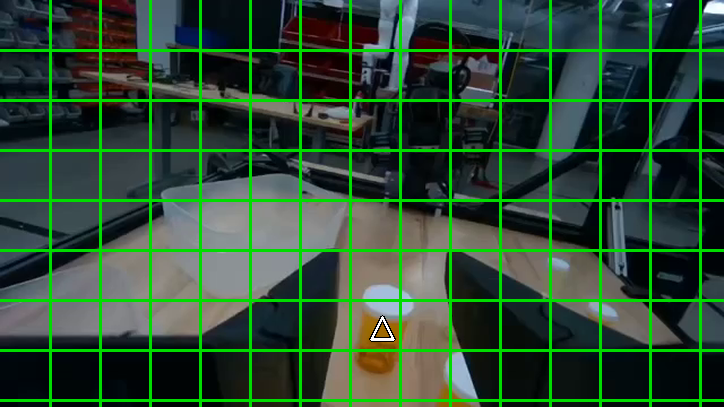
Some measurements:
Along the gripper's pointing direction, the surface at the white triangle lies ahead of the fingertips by 6.4 in.
